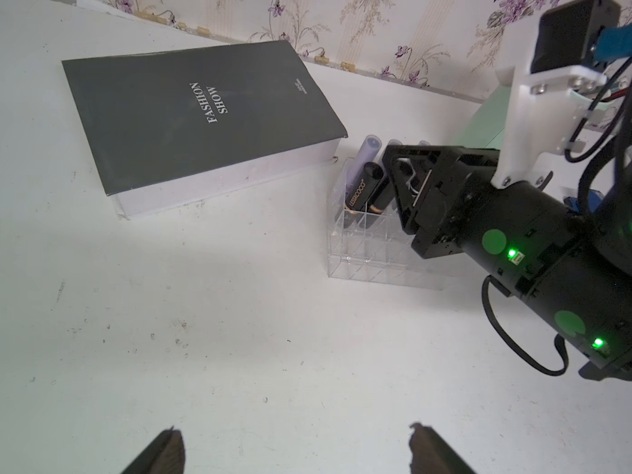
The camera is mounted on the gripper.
(1) Judging by the image, how wide do you think the grey book is?
Solution: 18 centimeters
(2) longest dimension the grey book
Solution: 27 centimeters
(3) So how far away from us is the lipsticks in this picture?
Solution: 29 centimeters
